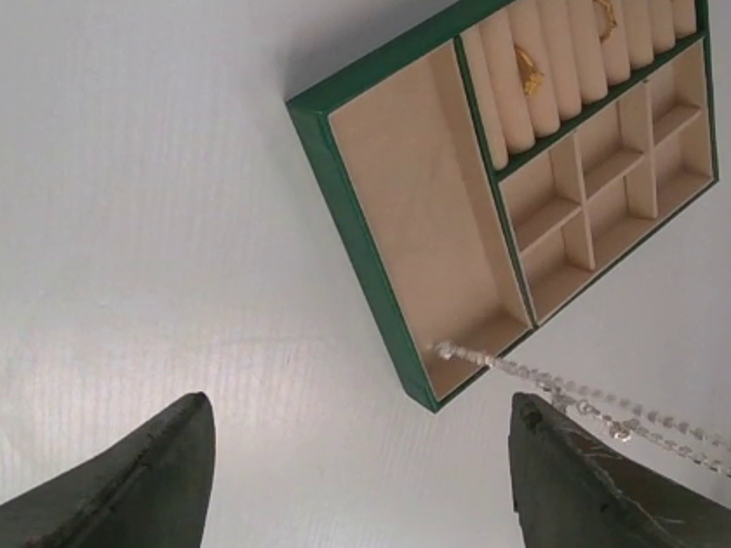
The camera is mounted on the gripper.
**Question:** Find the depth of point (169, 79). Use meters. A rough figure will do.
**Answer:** Around 0.26 meters.

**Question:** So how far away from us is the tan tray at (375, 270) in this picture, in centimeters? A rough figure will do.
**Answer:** Around 31 centimeters.

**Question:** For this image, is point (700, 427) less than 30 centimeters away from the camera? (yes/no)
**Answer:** No.

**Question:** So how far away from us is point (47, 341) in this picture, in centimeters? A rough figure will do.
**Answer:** Around 26 centimeters.

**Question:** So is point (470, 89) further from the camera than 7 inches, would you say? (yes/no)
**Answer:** Yes.

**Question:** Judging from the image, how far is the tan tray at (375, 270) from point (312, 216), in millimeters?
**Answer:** Around 34 millimeters.

